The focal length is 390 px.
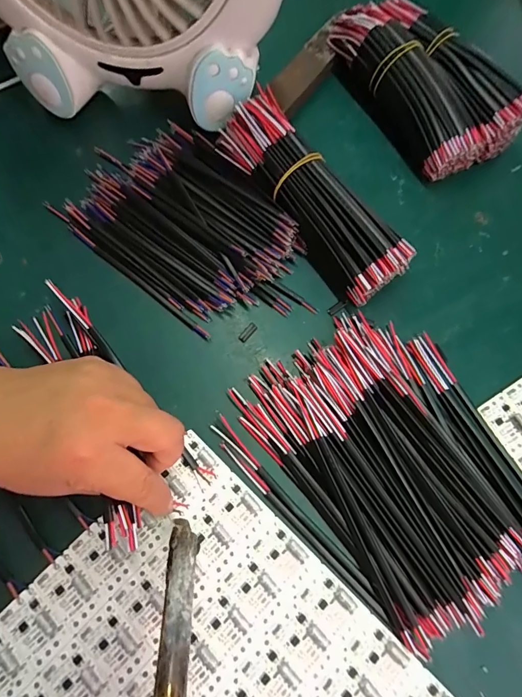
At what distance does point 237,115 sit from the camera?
304 mm

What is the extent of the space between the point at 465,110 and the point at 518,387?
0.738 ft

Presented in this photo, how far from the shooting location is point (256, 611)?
0.23m

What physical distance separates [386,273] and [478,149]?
15.6 cm

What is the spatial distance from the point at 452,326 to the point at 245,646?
260mm

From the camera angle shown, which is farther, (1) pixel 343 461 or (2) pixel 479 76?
(2) pixel 479 76

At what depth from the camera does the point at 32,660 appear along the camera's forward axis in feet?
0.69

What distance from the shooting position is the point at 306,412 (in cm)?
25.7

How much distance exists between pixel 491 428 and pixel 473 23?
43.7 cm

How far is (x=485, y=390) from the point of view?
282 millimetres

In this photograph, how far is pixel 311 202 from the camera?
296 mm

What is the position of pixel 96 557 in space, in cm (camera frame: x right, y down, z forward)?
(-10.1, 12.8, 23.1)

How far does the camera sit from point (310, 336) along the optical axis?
29.1cm

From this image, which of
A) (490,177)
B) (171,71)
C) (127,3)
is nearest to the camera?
(127,3)

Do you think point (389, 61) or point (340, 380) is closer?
point (340, 380)

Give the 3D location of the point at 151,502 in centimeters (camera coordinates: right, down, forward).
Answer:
(-6.0, 8.5, 21.0)

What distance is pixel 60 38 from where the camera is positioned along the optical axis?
0.30m

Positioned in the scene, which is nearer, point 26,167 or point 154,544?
point 154,544

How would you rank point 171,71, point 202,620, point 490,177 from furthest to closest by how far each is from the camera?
point 490,177, point 171,71, point 202,620

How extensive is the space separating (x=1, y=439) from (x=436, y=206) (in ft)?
1.17

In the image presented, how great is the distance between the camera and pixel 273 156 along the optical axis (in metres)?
0.30

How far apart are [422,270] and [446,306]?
3.5 cm

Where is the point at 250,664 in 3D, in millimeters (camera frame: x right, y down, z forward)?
(-6, 183, 217)
